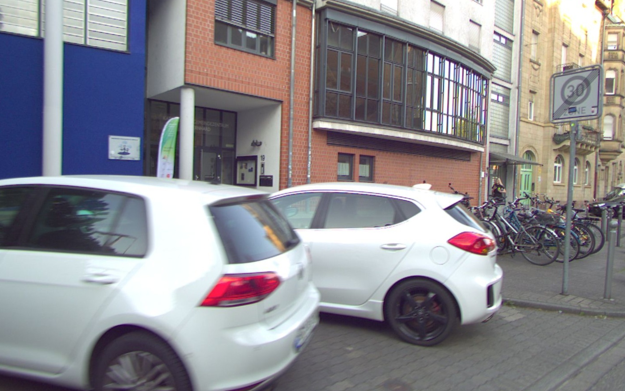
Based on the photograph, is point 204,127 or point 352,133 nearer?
point 204,127

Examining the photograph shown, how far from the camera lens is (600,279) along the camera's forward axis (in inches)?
287

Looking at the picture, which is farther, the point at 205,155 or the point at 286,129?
the point at 205,155

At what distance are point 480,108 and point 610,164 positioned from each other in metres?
24.6

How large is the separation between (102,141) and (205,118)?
308 inches

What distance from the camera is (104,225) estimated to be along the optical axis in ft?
8.50

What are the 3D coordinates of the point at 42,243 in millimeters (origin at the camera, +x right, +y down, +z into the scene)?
(-1713, 294, 2675)

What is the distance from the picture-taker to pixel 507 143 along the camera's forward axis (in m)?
27.2

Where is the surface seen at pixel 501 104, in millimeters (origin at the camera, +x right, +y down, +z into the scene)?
(10862, -5057, 26562)

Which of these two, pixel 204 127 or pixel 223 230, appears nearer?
pixel 223 230

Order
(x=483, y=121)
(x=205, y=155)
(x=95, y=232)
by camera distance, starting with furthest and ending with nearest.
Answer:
(x=483, y=121) > (x=205, y=155) > (x=95, y=232)

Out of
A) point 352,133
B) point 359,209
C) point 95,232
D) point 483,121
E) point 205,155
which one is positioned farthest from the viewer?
point 483,121

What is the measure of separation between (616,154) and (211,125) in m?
35.6

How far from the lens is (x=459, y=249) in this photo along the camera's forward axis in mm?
4226

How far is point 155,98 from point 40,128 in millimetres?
4574

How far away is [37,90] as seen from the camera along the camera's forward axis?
10.5 metres

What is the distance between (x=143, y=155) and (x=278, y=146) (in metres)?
4.72

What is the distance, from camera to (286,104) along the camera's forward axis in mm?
14934

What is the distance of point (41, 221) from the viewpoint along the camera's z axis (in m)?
2.70

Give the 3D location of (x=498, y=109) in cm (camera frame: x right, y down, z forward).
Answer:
(1058, -475, 2632)

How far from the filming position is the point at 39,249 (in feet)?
8.51

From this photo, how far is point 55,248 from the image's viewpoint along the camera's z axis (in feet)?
8.46

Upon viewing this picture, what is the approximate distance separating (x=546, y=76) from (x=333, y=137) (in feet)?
34.5
